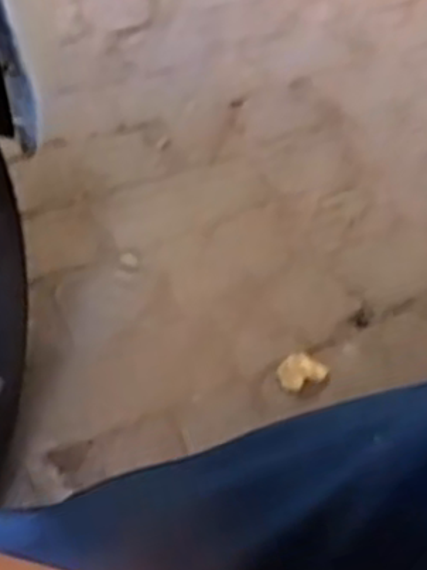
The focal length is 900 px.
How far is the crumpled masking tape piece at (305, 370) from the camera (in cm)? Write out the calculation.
Endpoints: (275, 371), (329, 371)
Real span ~ 6.2 cm
Apparent span = 329 - 275 = 54 px
Distance from the camera = focal length * real span / apparent span = 900 * 6.2 / 54 = 103.3 cm
